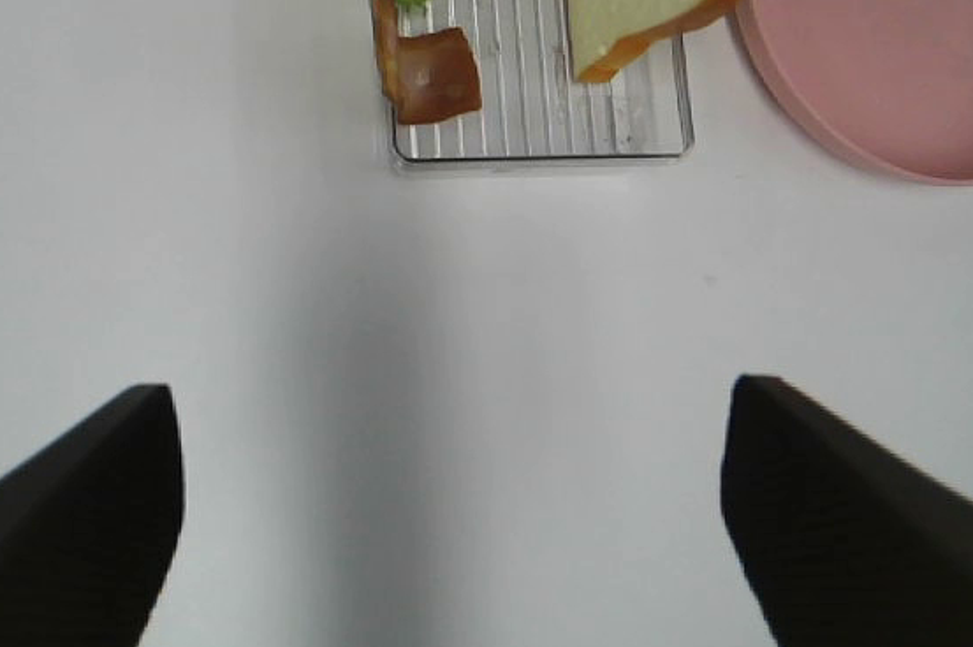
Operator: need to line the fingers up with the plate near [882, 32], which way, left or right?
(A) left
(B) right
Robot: B
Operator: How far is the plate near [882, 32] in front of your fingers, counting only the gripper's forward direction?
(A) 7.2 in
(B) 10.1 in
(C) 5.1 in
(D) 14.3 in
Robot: D
